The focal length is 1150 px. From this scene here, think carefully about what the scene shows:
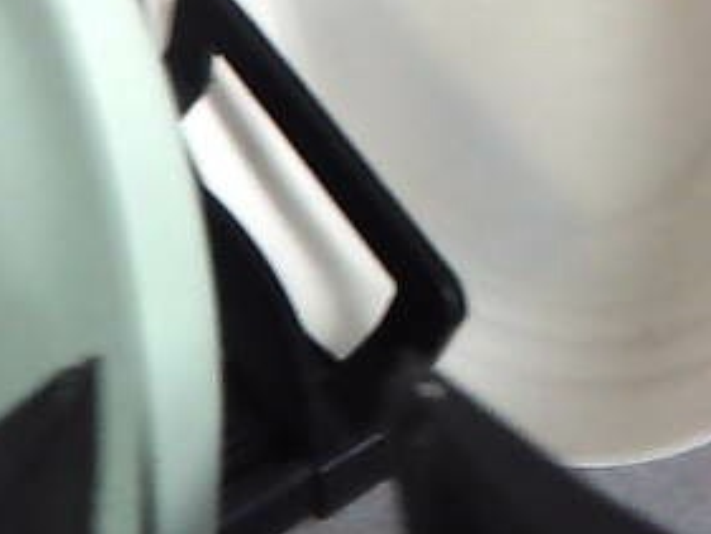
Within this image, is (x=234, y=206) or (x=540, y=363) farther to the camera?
(x=234, y=206)

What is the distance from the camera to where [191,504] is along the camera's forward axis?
131 mm

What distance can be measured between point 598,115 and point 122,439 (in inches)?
5.40

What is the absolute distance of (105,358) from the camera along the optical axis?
0.141m

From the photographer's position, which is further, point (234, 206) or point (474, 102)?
point (234, 206)

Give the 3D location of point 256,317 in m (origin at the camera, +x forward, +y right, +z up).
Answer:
(0.287, -0.025, -0.013)

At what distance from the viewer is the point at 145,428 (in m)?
0.128

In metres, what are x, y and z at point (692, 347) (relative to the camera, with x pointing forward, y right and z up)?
(0.222, 0.062, -0.015)

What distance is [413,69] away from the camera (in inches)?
10.65

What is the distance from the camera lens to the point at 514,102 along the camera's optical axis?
251mm

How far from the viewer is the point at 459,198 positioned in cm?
26.9

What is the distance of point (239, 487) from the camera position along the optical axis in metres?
0.275

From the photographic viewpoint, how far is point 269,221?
30.9 cm

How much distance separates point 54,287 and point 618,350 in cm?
11.9

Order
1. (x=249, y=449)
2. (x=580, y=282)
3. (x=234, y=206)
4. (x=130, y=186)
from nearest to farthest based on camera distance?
(x=130, y=186)
(x=580, y=282)
(x=249, y=449)
(x=234, y=206)

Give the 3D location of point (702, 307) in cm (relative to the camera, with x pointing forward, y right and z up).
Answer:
(22.0, 6.3, -0.7)

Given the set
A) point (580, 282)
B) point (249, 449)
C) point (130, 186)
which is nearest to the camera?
point (130, 186)

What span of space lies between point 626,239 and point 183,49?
0.117 m

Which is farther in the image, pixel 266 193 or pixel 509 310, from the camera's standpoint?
pixel 266 193

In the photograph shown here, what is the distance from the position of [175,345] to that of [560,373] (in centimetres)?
13.7

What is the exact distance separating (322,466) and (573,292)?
73 mm

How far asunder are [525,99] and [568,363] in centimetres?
5.6

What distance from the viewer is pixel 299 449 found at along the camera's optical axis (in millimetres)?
277
